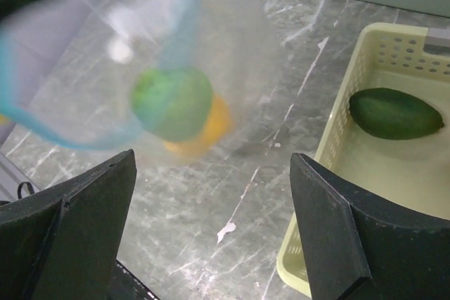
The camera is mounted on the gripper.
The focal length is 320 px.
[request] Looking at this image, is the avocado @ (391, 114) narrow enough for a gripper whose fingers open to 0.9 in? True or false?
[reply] False
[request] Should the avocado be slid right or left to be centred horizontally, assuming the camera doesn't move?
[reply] Left
